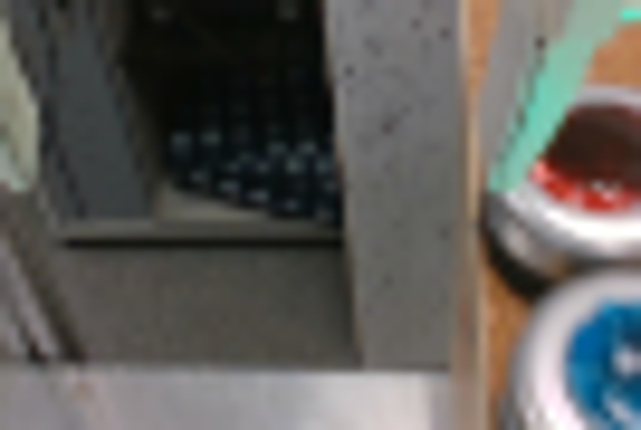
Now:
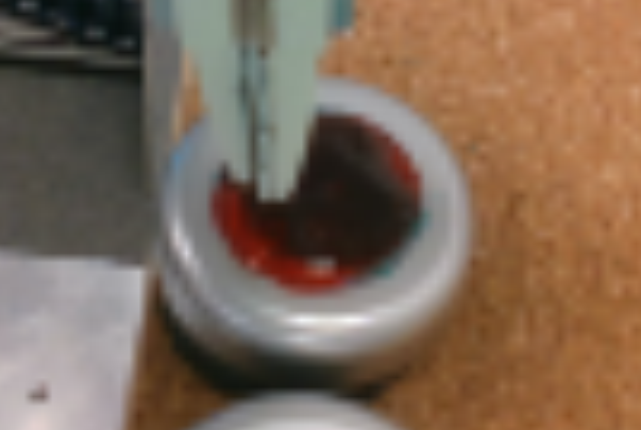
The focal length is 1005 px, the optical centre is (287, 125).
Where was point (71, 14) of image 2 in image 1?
[269, 190]
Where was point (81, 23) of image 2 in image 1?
[278, 198]
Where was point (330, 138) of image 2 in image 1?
[600, 119]
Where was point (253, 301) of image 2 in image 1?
[567, 223]
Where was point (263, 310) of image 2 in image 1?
[575, 229]
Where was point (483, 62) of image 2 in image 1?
out of view
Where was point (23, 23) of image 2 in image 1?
[228, 206]
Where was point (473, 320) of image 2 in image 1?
out of view
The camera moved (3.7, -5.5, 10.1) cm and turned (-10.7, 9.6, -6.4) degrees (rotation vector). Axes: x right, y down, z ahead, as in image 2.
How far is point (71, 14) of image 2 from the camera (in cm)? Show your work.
In image 1: (269, 190)
Lens distortion: small
Without the rotation = (269, 190) rotated by (10.7, -9.6, 6.4) degrees = (101, -11)
Parallax in x = 101 - 71 = 30 px
Pixels from centre = 101 - 287 = -186 px
Depth = (focal length * move right - pixels from centre * move ahead) / parallax = (1005 * 3.7 - (-186) * 10.1) / 30 = (3718.5 - (-1878.6)) / 30 = 5597.1 / 30 = 186.6 cm
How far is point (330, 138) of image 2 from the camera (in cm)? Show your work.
In image 1: (600, 119)
Lens distortion: small
Without the rotation = (600, 119) rotated by (10.7, -9.6, 6.4) degrees = (435, -42)
Parallax in y = -42 - 138 = -180 px
Pixels from centre = -42 - 125 = -167 px
Depth = (focal length * move down - pixels from centre * move ahead) / parallax = (1005 * (-5.5) - (-167) * 10.1) / (-180) = (-5527.5 - (-1686.7)) / (-180) = -3840.8 / (-180) = 21.3 cm
